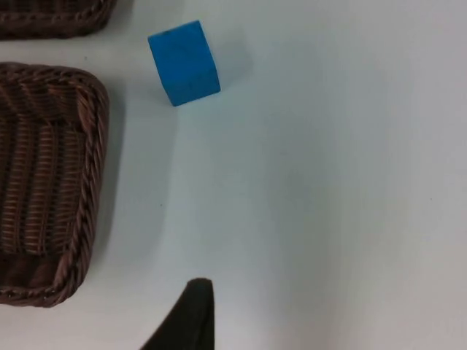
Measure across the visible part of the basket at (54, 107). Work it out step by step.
True size ≈ 19.4 cm
Opposite edges: (54, 67), (54, 305)
Size in the image = 305 − 67 = 238 px
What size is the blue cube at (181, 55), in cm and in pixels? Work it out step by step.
True size ≈ 6.5 cm
Opposite edges: (173, 29), (196, 99)
Size in the image = √((196 − 173)² + (99 − 29)²) = 74 px
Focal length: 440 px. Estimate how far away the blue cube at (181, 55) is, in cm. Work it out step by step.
Depth = focal length × true size / size in the image = 440 × 6.5 / 74 = 38.6 cm
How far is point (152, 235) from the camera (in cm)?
40.2
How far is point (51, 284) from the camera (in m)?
0.341
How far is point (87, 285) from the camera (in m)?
0.397
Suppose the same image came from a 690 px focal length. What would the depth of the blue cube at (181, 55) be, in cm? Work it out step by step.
Depth = focal length × true size / size in the image = 690 × 6.5 / 74 = 60.6 cm
